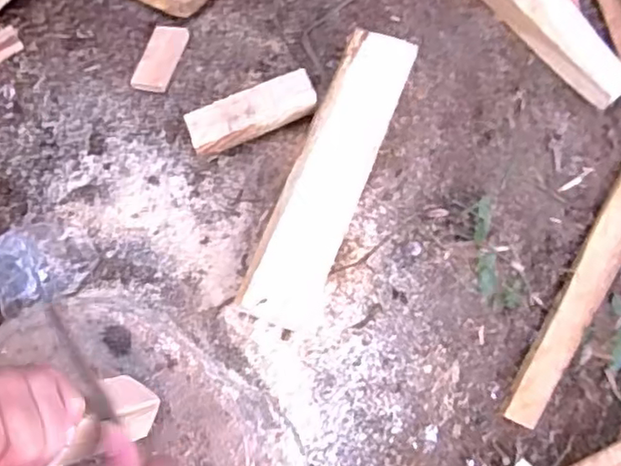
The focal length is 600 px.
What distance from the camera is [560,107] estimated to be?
65.3 centimetres

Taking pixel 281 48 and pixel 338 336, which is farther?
pixel 281 48

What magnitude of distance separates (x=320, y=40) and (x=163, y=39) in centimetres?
15.7

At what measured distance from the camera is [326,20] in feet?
2.102

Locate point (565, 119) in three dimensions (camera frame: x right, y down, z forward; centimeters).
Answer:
(25.1, -10.7, 65.3)

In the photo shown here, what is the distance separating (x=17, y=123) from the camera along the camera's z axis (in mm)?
594

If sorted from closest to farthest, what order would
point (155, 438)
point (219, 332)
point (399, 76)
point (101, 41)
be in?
point (155, 438) → point (219, 332) → point (399, 76) → point (101, 41)

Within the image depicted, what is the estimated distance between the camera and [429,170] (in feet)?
1.991

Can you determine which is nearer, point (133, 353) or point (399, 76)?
point (133, 353)

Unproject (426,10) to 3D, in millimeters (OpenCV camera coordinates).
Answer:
(111, -216, 660)

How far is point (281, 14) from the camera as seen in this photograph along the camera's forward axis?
0.643m

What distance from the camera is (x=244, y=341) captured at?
522 mm

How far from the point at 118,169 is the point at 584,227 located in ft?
1.569

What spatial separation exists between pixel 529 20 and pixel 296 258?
0.330m

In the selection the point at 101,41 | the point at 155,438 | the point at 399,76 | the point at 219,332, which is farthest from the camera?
the point at 101,41

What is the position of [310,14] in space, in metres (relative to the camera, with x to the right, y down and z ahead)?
(-0.004, -0.211, 0.644)

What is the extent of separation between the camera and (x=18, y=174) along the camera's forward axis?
0.562 meters

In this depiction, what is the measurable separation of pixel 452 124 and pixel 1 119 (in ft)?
1.467

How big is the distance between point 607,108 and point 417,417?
36.6 centimetres

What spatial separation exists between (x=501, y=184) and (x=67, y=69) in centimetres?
45.1

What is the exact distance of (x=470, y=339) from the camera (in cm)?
61.4

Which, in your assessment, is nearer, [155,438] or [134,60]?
[155,438]

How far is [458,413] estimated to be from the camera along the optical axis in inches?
24.19
